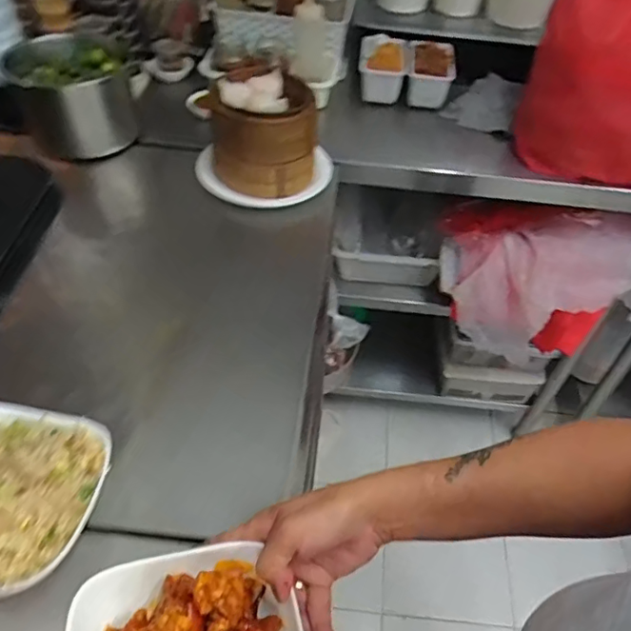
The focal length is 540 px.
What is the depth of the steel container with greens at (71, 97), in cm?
83.3
